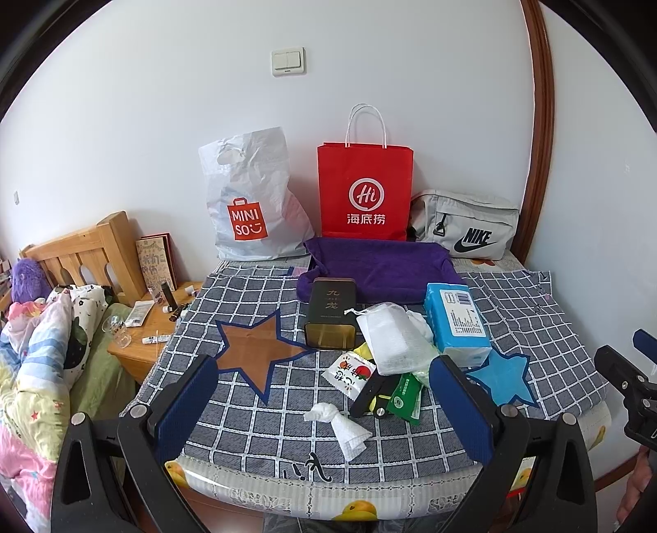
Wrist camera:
Determine the physical width of the snack packet seen at (349, 375).
[A] 3 cm
[B] 6 cm
Answer: B
If I'm looking through this camera, how far away is the red paper bag seen at (364, 189)?
[A] 34 cm
[B] 20 cm
[C] 57 cm
[D] 12 cm
Answer: C
How far into the scene is the white plastic bag seen at (251, 201), counting from the camera?
[A] 27 cm
[B] 51 cm
Answer: B
How much distance separates the camera from the snack packet seen at (349, 375)?
[A] 35 cm
[B] 75 cm
Answer: A
